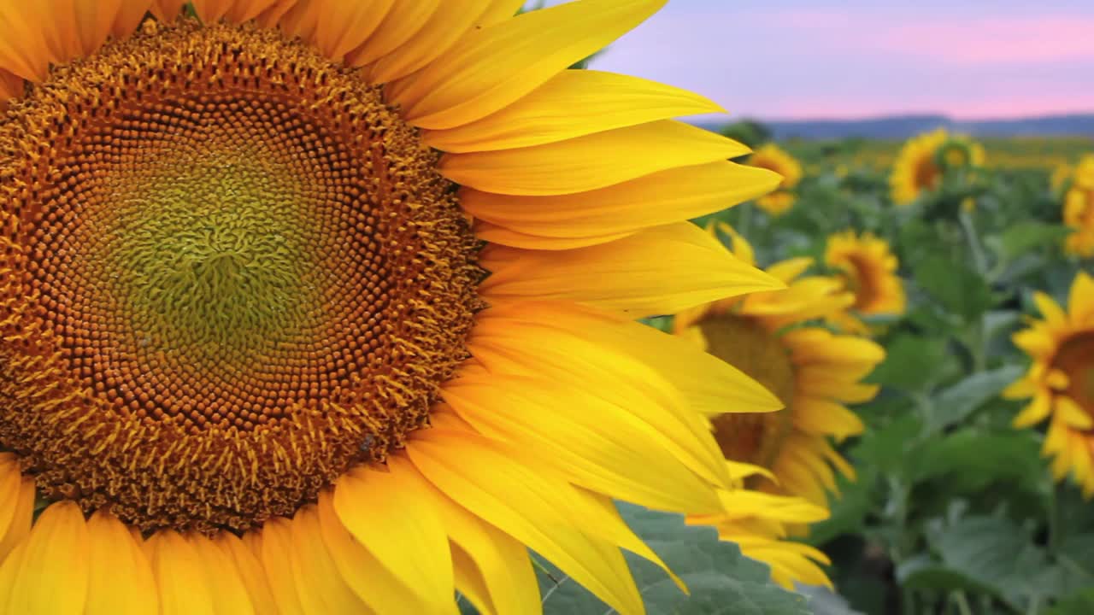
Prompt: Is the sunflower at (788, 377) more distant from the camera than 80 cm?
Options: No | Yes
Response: Yes

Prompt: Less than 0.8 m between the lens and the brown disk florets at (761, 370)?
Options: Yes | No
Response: No

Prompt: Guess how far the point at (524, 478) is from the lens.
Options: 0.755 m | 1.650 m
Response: 0.755 m

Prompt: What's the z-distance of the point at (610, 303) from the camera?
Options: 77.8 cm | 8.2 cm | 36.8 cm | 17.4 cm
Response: 77.8 cm

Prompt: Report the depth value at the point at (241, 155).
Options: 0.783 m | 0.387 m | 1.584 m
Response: 0.783 m

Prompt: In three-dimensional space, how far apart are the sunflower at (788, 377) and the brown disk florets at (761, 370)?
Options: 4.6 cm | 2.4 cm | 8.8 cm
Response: 4.6 cm

